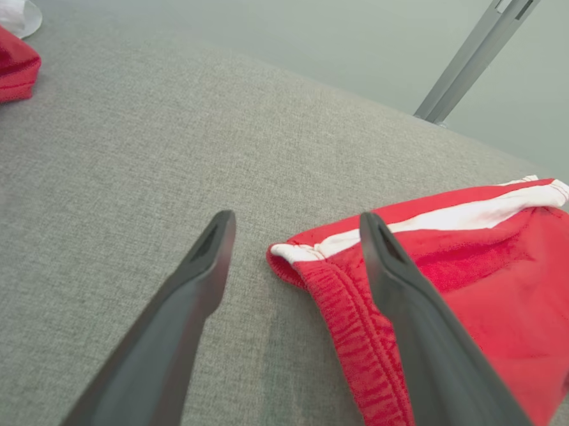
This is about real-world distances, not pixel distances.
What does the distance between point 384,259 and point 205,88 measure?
231mm

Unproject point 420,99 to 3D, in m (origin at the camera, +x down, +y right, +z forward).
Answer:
(-0.239, 0.285, 0.643)

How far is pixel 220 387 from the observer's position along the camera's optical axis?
13.4cm

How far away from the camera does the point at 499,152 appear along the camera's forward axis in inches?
15.31

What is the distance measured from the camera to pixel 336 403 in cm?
14.3

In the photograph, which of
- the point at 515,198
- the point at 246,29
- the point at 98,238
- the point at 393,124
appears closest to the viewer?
the point at 98,238

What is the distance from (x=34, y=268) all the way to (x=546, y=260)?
32.4 centimetres

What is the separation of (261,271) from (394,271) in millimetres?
99

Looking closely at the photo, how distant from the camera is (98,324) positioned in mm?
134

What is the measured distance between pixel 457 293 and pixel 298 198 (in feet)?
0.364

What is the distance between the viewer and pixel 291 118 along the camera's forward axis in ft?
0.878

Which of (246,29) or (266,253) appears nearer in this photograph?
(266,253)

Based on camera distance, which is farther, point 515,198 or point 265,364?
point 515,198

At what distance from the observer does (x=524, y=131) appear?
2.195 feet

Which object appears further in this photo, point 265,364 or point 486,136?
point 486,136

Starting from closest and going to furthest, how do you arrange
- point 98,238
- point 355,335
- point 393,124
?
point 355,335 < point 98,238 < point 393,124

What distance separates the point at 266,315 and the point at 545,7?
0.698 m

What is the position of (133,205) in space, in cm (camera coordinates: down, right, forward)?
(-0.4, -8.4, 17.2)

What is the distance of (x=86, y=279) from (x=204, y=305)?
0.096m

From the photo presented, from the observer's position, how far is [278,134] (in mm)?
247

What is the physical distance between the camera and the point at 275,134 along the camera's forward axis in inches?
9.68

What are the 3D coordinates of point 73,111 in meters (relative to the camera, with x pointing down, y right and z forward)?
(-0.068, -0.140, 0.203)

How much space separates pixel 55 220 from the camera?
0.155 metres
